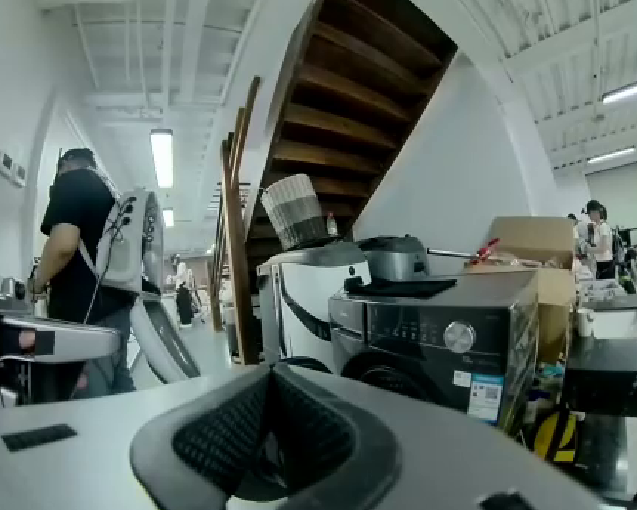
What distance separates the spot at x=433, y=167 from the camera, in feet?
5.9 feet, roughly.
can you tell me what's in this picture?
it's a wide view of a cluttered indoor space with appliances, an open cardboard box, a wooden staircase and a few people standing around.
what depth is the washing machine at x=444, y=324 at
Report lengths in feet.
Close to 1.6 feet.
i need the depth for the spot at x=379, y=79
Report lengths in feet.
Somewhere near 4.7 feet.
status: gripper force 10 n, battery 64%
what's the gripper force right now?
the gripper force is 10 n.
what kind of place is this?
it's a white-walled indoor room that looks like a workshop or storage space.
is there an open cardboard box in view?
yes, there's an open cardboard box on the right.
